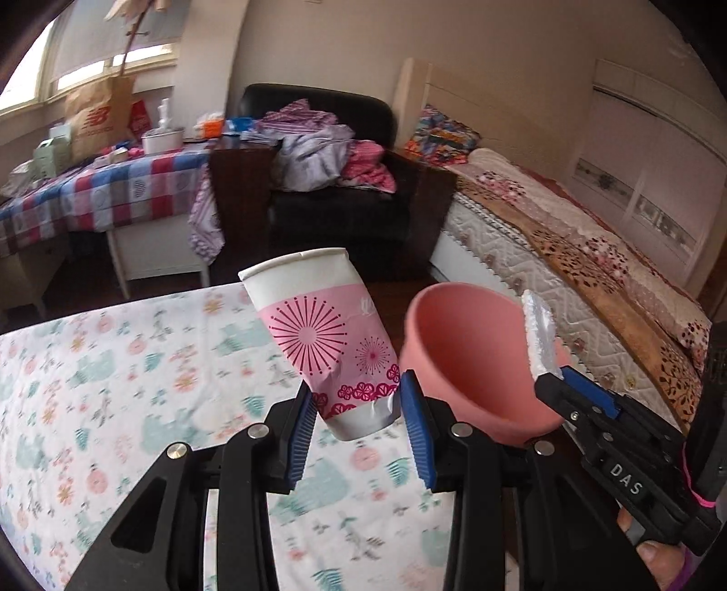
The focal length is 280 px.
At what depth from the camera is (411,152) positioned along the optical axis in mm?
1348

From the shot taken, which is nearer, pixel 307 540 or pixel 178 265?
pixel 307 540

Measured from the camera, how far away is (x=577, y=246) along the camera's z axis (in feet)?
2.719

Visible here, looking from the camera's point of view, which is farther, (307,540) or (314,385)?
(307,540)

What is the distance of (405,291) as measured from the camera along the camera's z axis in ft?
4.091

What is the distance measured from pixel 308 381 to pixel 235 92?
5.015ft

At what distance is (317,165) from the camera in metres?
0.891

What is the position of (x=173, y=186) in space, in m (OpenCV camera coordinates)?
(-0.580, -0.377, 0.659)

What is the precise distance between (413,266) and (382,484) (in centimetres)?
113.8

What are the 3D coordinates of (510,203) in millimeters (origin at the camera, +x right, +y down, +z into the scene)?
(650, -458, 1034)

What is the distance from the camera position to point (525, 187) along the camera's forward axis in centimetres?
106.0

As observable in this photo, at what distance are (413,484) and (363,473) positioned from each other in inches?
1.61

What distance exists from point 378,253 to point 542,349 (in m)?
0.972

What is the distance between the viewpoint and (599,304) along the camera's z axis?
598mm

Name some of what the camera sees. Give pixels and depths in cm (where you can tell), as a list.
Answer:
- table (114, 387)
- paper cup (323, 341): 11.3 cm
- bin (464, 346): 41.4 cm

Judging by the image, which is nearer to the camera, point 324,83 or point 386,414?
point 386,414

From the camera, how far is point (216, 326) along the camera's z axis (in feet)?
0.869

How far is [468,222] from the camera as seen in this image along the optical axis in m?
1.043
